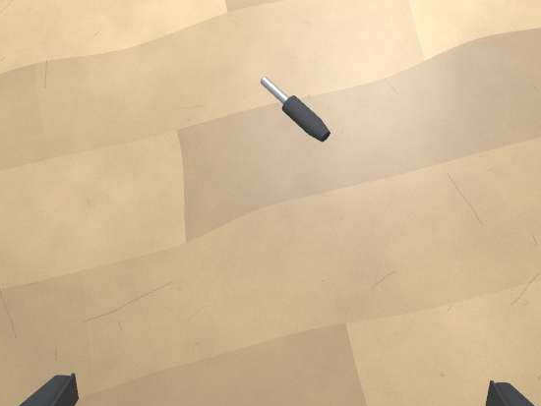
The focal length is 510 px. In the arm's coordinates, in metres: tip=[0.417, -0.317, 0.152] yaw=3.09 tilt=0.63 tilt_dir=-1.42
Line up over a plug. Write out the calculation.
Plug: pixel (299, 112)
Where the gripper would land if lowered vertically: (312, 380)
Error right in the image: about -0.006 m
Error up in the image: about 0.114 m
Image right, in the arm's axes = (cos(yaw), sin(yaw)) = (cos(3.09), sin(3.09)) = (-0.999, 0.052)
Image up, in the arm's axes = (-sin(yaw), cos(yaw)) = (-0.052, -0.999)
Move = error right * image right + error up * image up = -0.006 * (-0.999, 0.052) + 0.114 * (-0.052, -0.999) = (0.000, -0.114) m
New position = tip + move = (0.417, -0.317) + (0.000, -0.114) = (0.417, -0.431) m
Length of the move = sqrt(0.000^2 + (-0.114)^2) = 0.114 m
Lined up before moving (within 0.02 m)? 0.114 >= 0.02, so no
